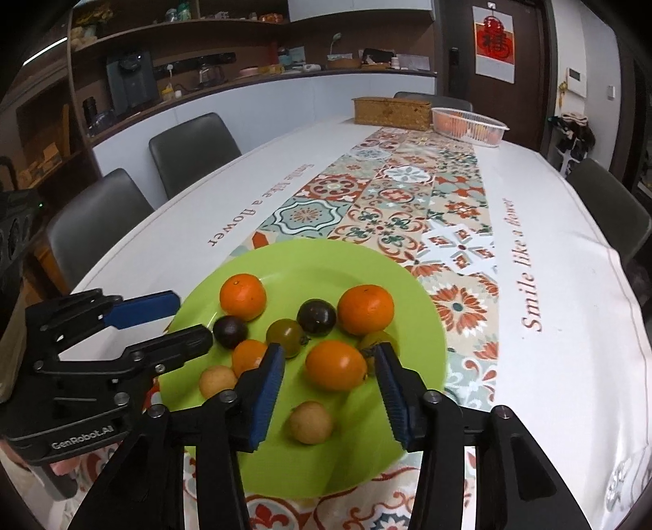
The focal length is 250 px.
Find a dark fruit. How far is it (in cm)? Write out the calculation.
Position in the image: (316, 315)
Endpoints: (298, 310), (335, 323)
Size in the image = √((335 − 298)² + (323 − 310)²) = 39 px
Real size ≈ 2.8 cm
Distance = focal length × real size ÷ size in the image = 250 × 2.8 ÷ 39 = 17.9 cm
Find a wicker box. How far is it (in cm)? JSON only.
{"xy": [401, 113], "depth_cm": 64.7}
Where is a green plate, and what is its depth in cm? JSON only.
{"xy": [295, 271], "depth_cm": 23.1}
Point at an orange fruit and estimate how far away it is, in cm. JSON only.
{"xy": [243, 299], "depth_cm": 18.5}
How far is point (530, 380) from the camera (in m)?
0.140
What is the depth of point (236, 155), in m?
0.950
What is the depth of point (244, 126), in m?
1.074
